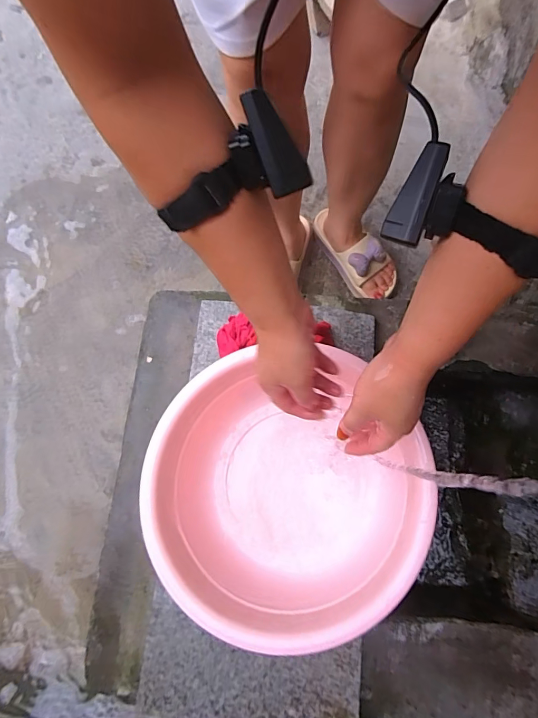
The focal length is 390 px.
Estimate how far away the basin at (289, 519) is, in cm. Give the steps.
Endpoints: (317, 345), (315, 653)
Real size ≈ 42.1 cm
Size in pixels = sqrt((317 - 315)^2 + (653 - 345)^2) = 308 px
Distance = focal length * real size / size in pixels = 390 * 42.1 / 308 = 53.3 cm
